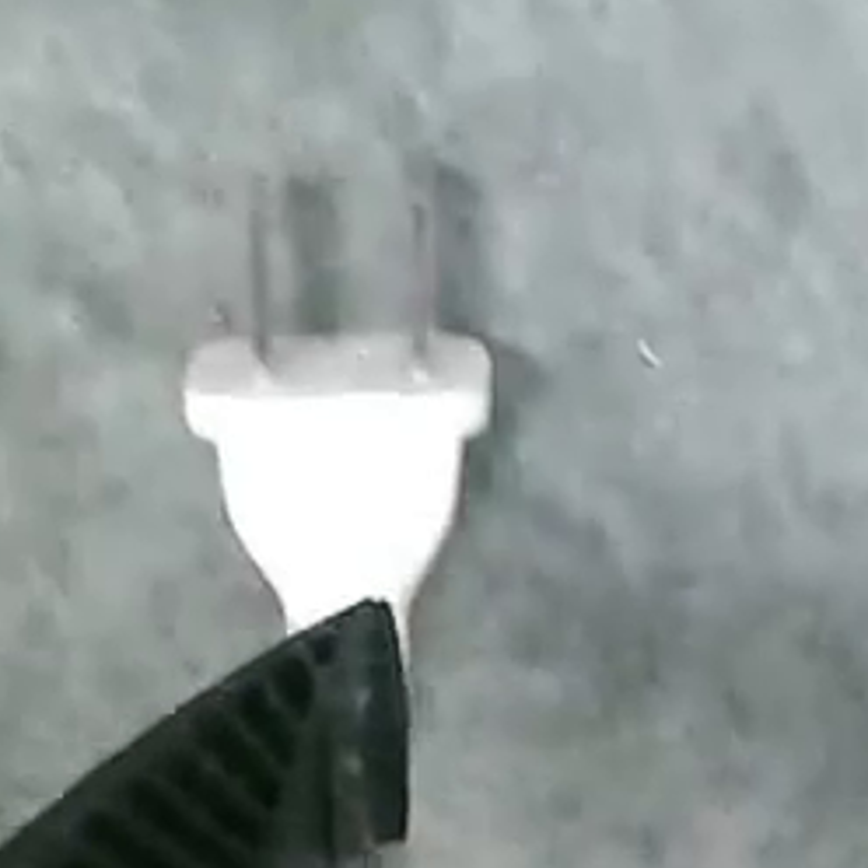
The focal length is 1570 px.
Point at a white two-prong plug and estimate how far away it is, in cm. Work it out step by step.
Pixel: (337, 432)
Edge pixels: (195, 362), (460, 452)
Apparent size = √((460 - 195)² + (452 - 362)²) = 280 px
Physical size ≈ 2.4 cm
Depth = focal length × physical size / apparent size = 1570 × 2.4 / 280 = 13.5 cm
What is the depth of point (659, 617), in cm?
14.8
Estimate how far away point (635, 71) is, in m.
0.126
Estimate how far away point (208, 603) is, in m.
0.146
